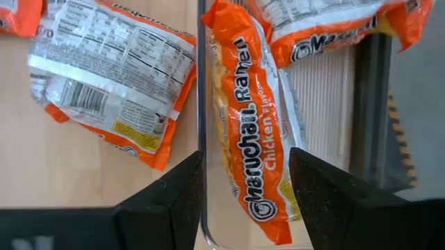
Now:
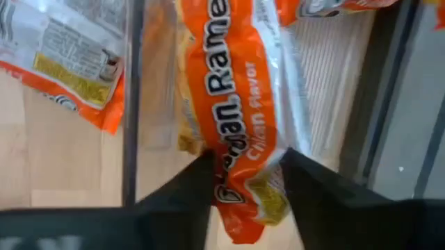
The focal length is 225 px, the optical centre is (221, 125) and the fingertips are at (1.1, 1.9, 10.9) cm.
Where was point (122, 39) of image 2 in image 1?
[168, 104]
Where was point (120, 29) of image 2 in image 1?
[167, 98]
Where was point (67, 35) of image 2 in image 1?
[135, 107]
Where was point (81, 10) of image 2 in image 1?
[143, 91]
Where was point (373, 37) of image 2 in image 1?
[360, 62]
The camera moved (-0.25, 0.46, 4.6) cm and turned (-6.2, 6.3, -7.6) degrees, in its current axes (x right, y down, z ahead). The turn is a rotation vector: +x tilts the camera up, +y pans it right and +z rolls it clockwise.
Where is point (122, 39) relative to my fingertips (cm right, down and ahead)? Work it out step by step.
Match in image 1: (168, 104)
Lens distortion: small
With the camera's turn undone = (168, 104) rotated by (6.2, -6.3, 7.6) degrees = (145, 69)
Disparity in y = 69 - 39 = 30 px
Pixels from centre = 69 - 125 = -56 px
Depth = (focal length * move down - pixels from centre * move ahead) / disparity = (225 * 0.46 - (-56) * 4.6) / 30 = (103.5 - (-257.6)) / 30 = 361.1 / 30 = 12.0 cm
Right of the camera = (x - centre x) * depth / focal length = (122 - 221) * 12.0 / 225 = -5.3 cm
Down from the camera = (y - centre y) * depth / focal length = (39 - 125) * 12.0 / 225 = -4.6 cm
Offset = (right, down, depth) - fingertips = (-5.3, -4.6, 12.0) - (1.1, 1.9, 10.9) = (-6.4, -6.5, 1.1) cm
Between the fingers? no
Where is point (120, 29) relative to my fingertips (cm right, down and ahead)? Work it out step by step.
Match in image 1: (167, 98)
Lens distortion: small
With the camera's turn undone = (167, 98) rotated by (6.2, -6.3, 7.6) degrees = (145, 63)
Disparity in y = 63 - 29 = 34 px
Pixels from centre = 63 - 125 = -62 px
Depth = (focal length * move down - pixels from centre * move ahead) / disparity = (225 * 0.46 - (-62) * 4.6) / 34 = (103.5 - (-285.2)) / 34 = 388.7 / 34 = 11.4 cm
Right of the camera = (x - centre x) * depth / focal length = (120 - 221) * 11.4 / 225 = -5.1 cm
Down from the camera = (y - centre y) * depth / focal length = (29 - 125) * 11.4 / 225 = -4.9 cm
Offset = (right, down, depth) - fingertips = (-5.1, -4.9, 11.4) - (1.1, 1.9, 10.9) = (-6.2, -6.8, 0.5) cm
Between the fingers? no
